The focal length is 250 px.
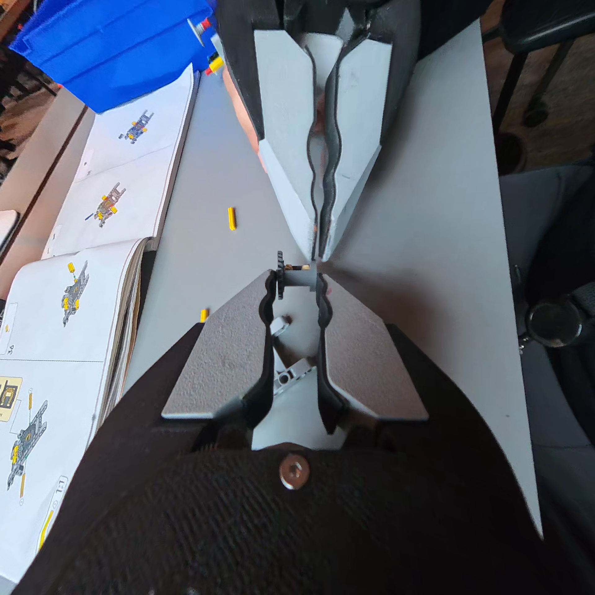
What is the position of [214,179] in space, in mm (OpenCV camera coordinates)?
(-83, -118, 250)

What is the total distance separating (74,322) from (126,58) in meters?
0.35

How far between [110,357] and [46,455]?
0.09 metres

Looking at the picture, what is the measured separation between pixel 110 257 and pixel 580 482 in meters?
0.41

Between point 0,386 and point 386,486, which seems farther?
point 0,386

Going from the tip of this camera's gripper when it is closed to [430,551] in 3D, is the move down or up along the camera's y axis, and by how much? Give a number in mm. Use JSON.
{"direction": "down", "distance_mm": 56}

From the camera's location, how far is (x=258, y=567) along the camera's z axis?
0.04 metres

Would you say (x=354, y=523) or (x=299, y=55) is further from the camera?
(x=299, y=55)

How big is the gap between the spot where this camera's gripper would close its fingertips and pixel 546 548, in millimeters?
260

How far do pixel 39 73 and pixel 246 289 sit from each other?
12.663 ft

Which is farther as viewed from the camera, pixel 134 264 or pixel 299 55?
pixel 134 264

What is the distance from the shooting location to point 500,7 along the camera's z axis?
1.05m

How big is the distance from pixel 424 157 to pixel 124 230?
0.951 ft

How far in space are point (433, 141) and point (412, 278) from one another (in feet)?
0.35

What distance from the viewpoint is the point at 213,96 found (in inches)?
11.95

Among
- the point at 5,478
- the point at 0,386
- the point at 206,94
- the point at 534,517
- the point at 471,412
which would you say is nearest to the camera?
the point at 471,412

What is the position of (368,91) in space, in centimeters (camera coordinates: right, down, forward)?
(3.4, -9.7, 11.7)

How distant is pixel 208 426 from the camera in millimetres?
62

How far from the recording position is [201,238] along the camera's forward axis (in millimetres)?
227

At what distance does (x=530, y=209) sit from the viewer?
0.23m

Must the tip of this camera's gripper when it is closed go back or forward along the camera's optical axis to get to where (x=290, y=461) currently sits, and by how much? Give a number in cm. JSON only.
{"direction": "back", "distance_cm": 10.0}

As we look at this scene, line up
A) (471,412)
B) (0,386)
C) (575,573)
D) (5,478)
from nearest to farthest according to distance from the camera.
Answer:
(471,412) → (575,573) → (5,478) → (0,386)

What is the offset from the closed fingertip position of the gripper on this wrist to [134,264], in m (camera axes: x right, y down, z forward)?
(-0.145, -0.014, 0.070)

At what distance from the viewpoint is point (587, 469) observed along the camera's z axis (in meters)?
0.17

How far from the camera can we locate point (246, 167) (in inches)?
9.37

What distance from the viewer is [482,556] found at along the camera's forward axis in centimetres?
4.0

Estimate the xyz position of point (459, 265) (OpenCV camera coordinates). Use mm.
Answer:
(93, -18, 143)
